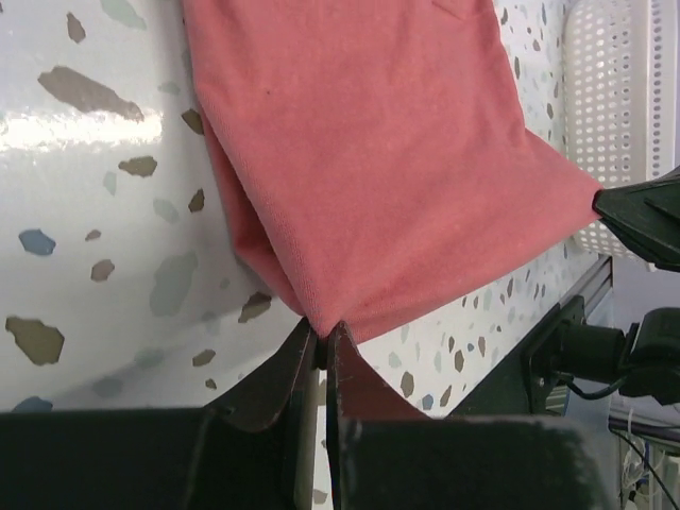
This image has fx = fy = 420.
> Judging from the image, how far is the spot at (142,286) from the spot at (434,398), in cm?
~22.8 cm
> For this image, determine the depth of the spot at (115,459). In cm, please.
Estimated at 3.1 cm.
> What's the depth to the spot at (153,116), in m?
I'd say 0.153 m.
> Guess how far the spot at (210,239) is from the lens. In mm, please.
I'd estimate 172 mm.
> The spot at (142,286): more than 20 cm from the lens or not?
no
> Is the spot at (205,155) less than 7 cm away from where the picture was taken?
no
